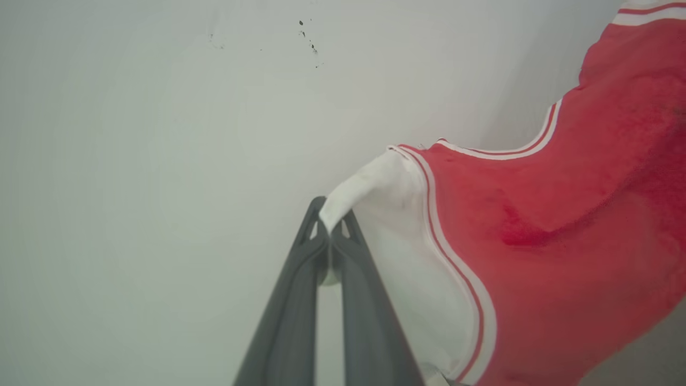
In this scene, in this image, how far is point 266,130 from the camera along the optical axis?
322 mm

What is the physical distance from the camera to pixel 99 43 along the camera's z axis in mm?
244

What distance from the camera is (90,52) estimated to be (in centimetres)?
24.4

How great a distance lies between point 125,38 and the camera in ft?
0.813

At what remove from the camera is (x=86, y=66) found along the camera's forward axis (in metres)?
0.247

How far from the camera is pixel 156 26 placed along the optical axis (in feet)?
0.823
